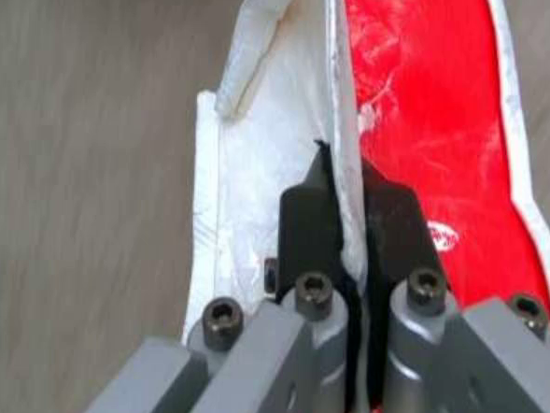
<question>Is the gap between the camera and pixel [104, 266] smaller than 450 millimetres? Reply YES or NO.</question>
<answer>YES</answer>
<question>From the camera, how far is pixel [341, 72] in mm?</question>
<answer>Pixel [341, 72] is at a depth of 120 millimetres.</answer>
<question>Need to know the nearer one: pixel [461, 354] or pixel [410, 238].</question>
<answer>Between pixel [461, 354] and pixel [410, 238], the lens is nearest to pixel [461, 354].</answer>
